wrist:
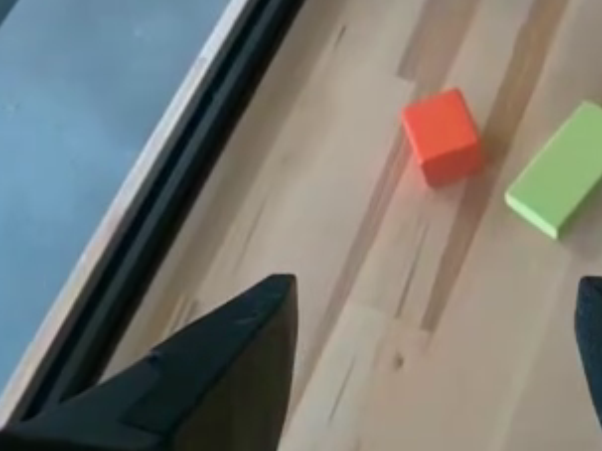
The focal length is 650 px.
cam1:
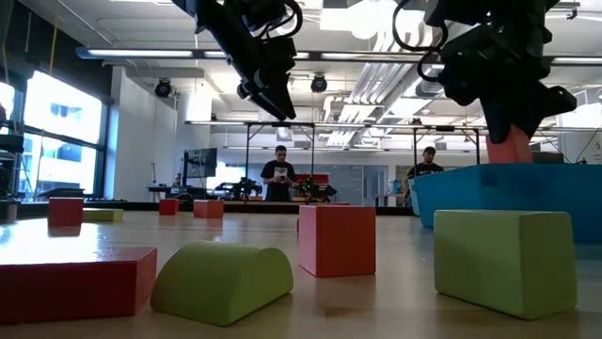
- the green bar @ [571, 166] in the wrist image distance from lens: 286 millimeters
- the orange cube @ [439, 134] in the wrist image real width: 31 millimeters
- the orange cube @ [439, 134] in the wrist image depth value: 288 millimeters
